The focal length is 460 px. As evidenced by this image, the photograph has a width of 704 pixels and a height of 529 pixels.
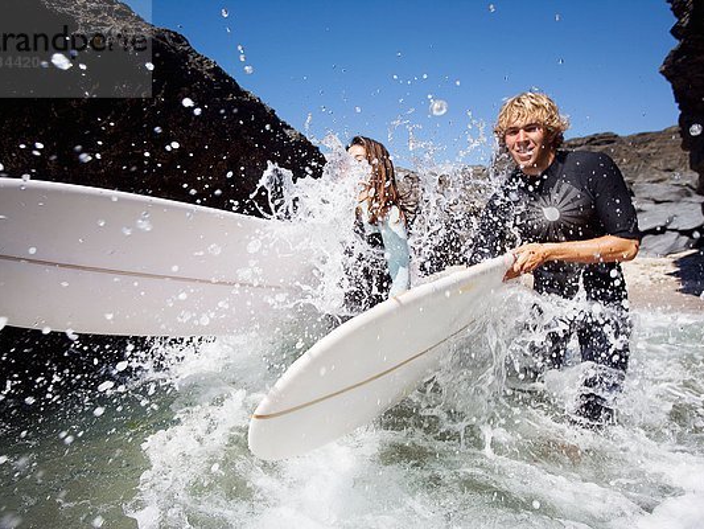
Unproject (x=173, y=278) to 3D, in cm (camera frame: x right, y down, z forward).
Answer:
(-136, 11, 347)

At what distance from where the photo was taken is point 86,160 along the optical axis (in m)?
3.80

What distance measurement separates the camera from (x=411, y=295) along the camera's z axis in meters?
2.17

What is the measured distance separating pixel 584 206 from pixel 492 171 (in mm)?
1349

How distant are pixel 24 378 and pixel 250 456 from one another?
2.06m

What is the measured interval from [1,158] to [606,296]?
13.6 ft

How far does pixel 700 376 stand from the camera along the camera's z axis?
3.62 meters

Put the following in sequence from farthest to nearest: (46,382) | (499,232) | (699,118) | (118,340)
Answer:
(699,118)
(118,340)
(46,382)
(499,232)

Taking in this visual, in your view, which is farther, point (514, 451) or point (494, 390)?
point (494, 390)

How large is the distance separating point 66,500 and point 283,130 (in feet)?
15.2

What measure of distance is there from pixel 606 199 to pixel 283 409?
1788 mm

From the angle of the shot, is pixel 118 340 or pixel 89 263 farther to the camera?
pixel 118 340

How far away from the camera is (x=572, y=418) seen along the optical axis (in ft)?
8.19

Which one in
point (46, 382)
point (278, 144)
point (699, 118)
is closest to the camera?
point (46, 382)

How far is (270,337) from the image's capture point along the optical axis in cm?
382

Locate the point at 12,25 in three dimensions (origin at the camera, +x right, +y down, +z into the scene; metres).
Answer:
(-2.55, -1.79, 3.42)

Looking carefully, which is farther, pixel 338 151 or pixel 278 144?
pixel 278 144

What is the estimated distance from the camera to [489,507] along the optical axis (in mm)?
1929

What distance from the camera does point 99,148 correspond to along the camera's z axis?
3.87 m

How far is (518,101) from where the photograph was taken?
2.41 metres

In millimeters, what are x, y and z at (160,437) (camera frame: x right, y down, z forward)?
(-1055, 948, 2512)

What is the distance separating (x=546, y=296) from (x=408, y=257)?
0.92 meters

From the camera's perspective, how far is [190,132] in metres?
4.45
